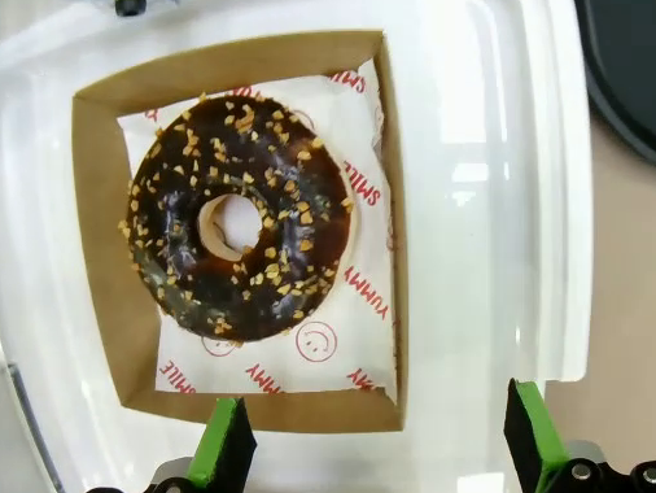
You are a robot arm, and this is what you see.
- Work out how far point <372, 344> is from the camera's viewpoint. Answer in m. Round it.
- 0.19 m
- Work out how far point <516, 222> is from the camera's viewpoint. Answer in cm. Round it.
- 17 cm
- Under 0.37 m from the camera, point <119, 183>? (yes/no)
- yes
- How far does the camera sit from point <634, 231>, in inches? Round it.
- 7 in
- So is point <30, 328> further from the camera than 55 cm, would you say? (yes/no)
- no
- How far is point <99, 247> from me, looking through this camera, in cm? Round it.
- 19 cm
